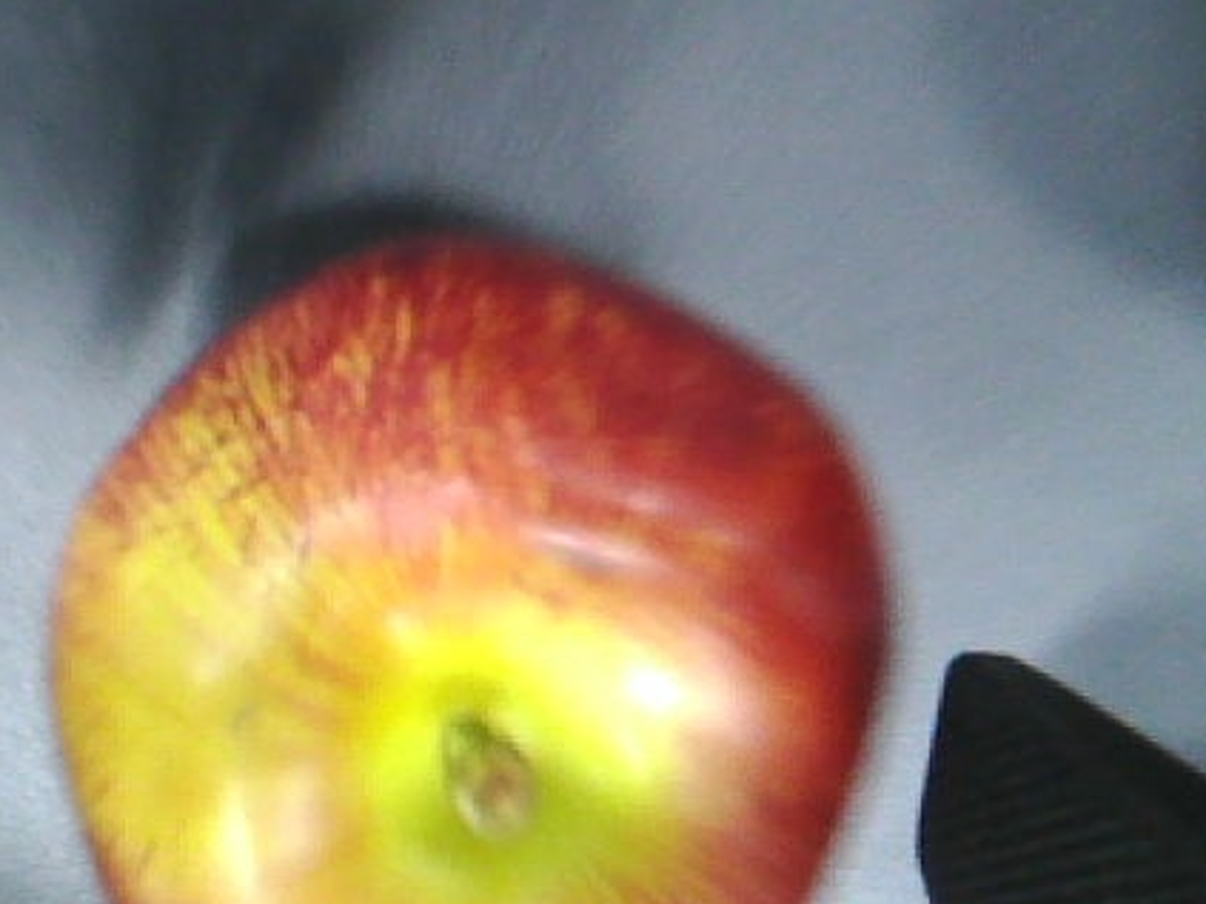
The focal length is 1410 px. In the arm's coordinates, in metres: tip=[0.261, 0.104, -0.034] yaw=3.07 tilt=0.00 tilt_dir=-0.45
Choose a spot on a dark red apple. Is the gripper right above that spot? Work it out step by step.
Dark red apple: pixel (471, 822)
Where the gripper would land: (429, 757)
Gap right in the image ≈ 0.003 m
Gap up in the image ≈ 0.002 m
Image right, in the arm's axes = (cos(yaw), sin(yaw)) = (cos(3.07), sin(3.07)) = (-0.997, 0.072)
Image up, in the arm's axes = (-sin(yaw), cos(yaw)) = (-0.072, -0.997)
Move = gap right * image right + gap up * image up = 0.003 * (-0.997, 0.072) + 0.002 * (-0.072, -0.997) = (-0.003, -0.002) m
Target = tip + move = (0.261, 0.104) + (-0.003, -0.002) = (0.258, 0.102) m
Length of the move = sqrt((-0.003)^2 + (-0.002)^2) = 0.004 m
Lined up (within 0.02 m)? 0.004 < 0.02, so yes
